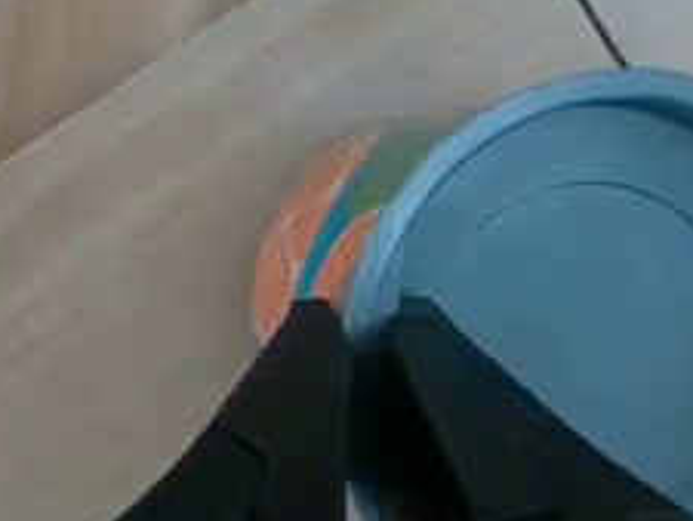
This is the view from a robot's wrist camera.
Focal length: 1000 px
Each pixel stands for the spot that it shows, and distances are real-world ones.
line length point (278, 183) to point (500, 245): 2.6 inches.
spatial distance point (170, 72) to point (244, 208): 1.1 inches.
farther object (point (278, 183) | point (608, 229)): Point (278, 183).
nearer to lens (point (500, 245) / point (358, 47)): Point (500, 245).
real distance point (608, 229) to point (358, 47): 2.9 inches.
